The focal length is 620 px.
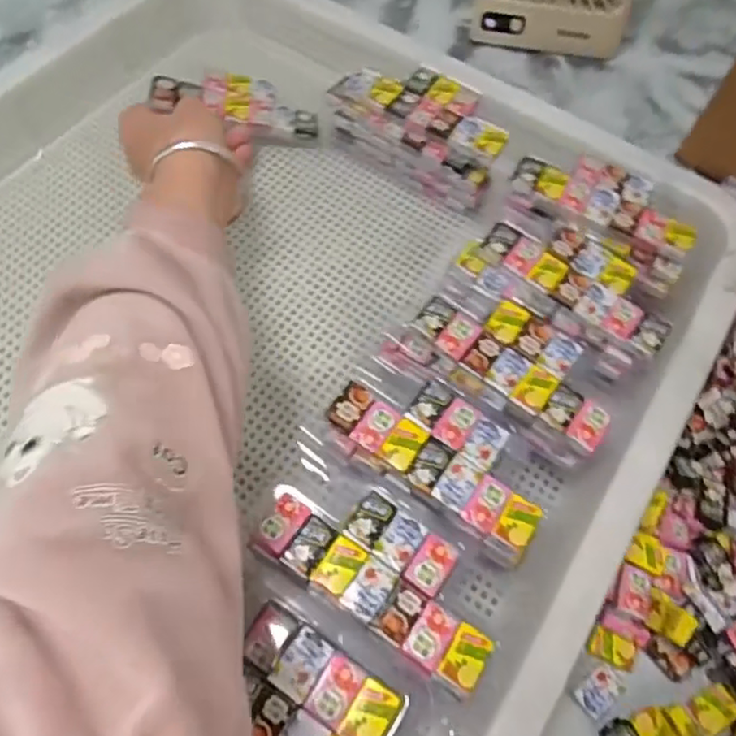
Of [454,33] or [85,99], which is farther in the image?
[454,33]

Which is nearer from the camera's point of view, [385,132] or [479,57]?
[385,132]

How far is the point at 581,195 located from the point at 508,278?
8.2 cm

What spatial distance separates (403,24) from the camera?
1.896 feet

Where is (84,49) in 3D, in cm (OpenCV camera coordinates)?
(-20.7, -23.2, 45.4)

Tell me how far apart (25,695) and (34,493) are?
0.055m

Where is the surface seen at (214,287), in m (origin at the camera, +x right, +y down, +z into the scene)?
(-0.067, -0.035, 0.274)

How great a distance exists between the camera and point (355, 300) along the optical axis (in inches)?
16.18

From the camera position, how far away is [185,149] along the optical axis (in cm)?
35.5

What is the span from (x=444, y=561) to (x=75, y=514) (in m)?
0.173

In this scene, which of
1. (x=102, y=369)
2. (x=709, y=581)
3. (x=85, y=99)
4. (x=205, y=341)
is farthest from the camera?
(x=85, y=99)

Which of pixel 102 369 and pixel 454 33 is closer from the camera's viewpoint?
pixel 102 369

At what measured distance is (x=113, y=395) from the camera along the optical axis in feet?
0.700

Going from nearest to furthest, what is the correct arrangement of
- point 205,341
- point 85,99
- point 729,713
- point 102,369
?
point 102,369 → point 205,341 → point 729,713 → point 85,99

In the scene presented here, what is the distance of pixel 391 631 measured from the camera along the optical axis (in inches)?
10.92

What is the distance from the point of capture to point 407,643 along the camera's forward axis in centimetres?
27.5

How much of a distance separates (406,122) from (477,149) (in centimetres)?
5.3

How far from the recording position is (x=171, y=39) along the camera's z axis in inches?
19.41

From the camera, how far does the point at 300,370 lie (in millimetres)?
387

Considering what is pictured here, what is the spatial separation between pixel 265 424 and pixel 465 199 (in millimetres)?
212

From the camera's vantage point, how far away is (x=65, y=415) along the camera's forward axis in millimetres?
203

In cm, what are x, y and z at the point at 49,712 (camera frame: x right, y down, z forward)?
(-7.4, 8.0, 14.4)

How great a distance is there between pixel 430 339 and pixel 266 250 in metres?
0.147
